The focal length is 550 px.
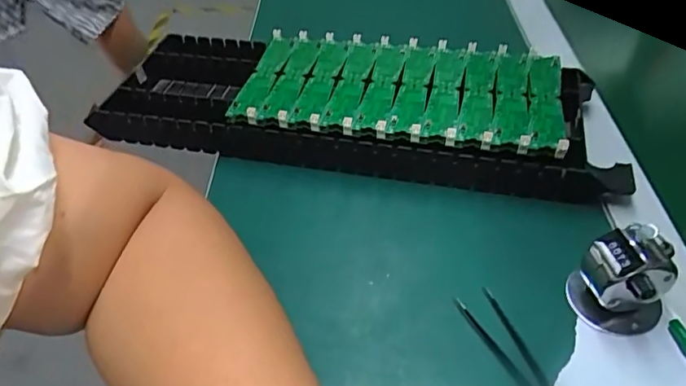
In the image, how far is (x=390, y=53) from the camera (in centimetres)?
49.4

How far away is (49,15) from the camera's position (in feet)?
4.055

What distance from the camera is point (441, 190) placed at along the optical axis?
431 mm

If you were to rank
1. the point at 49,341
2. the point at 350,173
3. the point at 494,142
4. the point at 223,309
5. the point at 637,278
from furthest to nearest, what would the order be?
the point at 49,341, the point at 350,173, the point at 494,142, the point at 637,278, the point at 223,309

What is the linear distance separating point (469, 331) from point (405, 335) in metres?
0.040

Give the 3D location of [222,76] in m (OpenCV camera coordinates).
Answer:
(-0.117, -0.113, 0.530)

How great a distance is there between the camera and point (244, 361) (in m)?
0.250

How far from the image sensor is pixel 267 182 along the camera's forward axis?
1.488 feet

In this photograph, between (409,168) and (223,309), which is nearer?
(223,309)

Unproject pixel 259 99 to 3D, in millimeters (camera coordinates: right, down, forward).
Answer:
(-67, -75, 437)

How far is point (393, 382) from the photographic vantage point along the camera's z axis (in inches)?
12.35

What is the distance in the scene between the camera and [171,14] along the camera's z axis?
2.426 meters

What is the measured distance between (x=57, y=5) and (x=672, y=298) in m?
1.330

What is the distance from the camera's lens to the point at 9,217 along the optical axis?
0.742 feet

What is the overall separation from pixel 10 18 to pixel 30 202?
1.217m

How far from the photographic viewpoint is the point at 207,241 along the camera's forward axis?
0.304 metres

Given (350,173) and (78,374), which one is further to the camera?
(78,374)

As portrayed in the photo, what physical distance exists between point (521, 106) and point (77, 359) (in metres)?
1.049

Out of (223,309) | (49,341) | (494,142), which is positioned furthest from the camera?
(49,341)

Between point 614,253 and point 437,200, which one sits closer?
point 614,253

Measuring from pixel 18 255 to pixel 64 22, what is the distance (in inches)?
48.13

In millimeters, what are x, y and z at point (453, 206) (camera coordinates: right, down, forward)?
(84, 10, 417)

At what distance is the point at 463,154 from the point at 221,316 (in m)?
0.222
